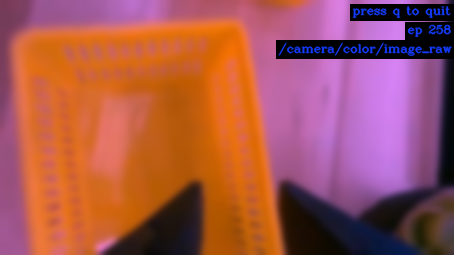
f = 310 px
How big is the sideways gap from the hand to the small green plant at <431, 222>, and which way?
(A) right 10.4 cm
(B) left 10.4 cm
A
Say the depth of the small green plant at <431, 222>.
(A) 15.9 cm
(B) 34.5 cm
A
